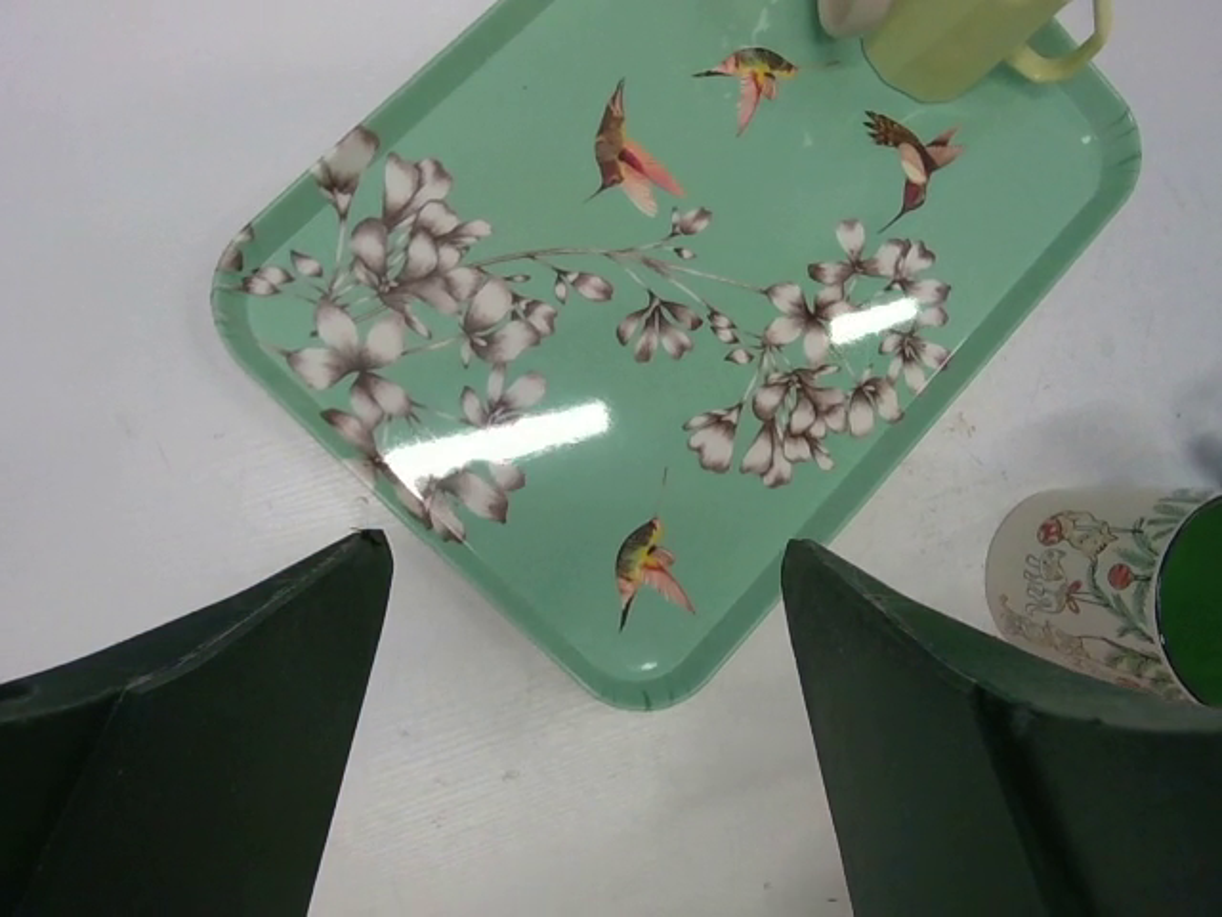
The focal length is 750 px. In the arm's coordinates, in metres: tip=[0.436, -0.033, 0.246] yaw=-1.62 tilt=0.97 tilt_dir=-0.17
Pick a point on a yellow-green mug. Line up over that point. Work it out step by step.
Yellow-green mug: at (930, 48)
Spot straight below the gripper: (521, 533)
Gap right in the picture: about 0.201 m
Gap up in the picture: about 0.249 m
Picture right, in the arm's axes = (cos(yaw), sin(yaw)) = (cos(-1.62), sin(-1.62)) = (-0.049, -0.999)
Picture up, in the arm's axes = (-sin(yaw), cos(yaw)) = (0.999, -0.049)
Move = gap right * picture right + gap up * picture up = 0.201 * (-0.049, -0.999) + 0.249 * (0.999, -0.049) = (0.239, -0.213) m
Target = tip + move = (0.436, -0.033) + (0.239, -0.213) = (0.675, -0.246) m
Distance to move = sqrt(0.239^2 + (-0.213)^2) = 0.320 m
Lined up already (within 0.02 m)? 0.320 >= 0.02, so no
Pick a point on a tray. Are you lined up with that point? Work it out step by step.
Tray: at (604, 400)
Spot straight below the gripper: (521, 533)
Gap right in the picture: about 0.040 m
Gap up in the picture: about 0.068 m
Picture right, in the arm's axes = (cos(yaw), sin(yaw)) = (cos(-1.62), sin(-1.62)) = (-0.049, -0.999)
Picture up, in the arm's axes = (-sin(yaw), cos(yaw)) = (0.999, -0.049)
Move = gap right * picture right + gap up * picture up = 0.040 * (-0.049, -0.999) + 0.068 * (0.999, -0.049) = (0.066, -0.043) m
Target = tip + move = (0.436, -0.033) + (0.066, -0.043) = (0.502, -0.076) m
Distance to move = sqrt(0.066^2 + (-0.043)^2) = 0.079 m
Lined up (within 0.02 m)? 0.079 >= 0.02, so no
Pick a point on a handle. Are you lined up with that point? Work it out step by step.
Handle: at (1041, 67)
Spot straight below the gripper: (521, 533)
Gap right in the picture: about 0.279 m
Gap up in the picture: about 0.258 m
Picture right, in the arm's axes = (cos(yaw), sin(yaw)) = (cos(-1.62), sin(-1.62)) = (-0.049, -0.999)
Picture up, in the arm's axes = (-sin(yaw), cos(yaw)) = (0.999, -0.049)
Move = gap right * picture right + gap up * picture up = 0.279 * (-0.049, -0.999) + 0.258 * (0.999, -0.049) = (0.244, -0.291) m
Target = tip + move = (0.436, -0.033) + (0.244, -0.291) = (0.680, -0.324) m
Distance to move = sqrt(0.244^2 + (-0.291)^2) = 0.380 m
Lined up (within 0.02 m)? 0.380 >= 0.02, so no
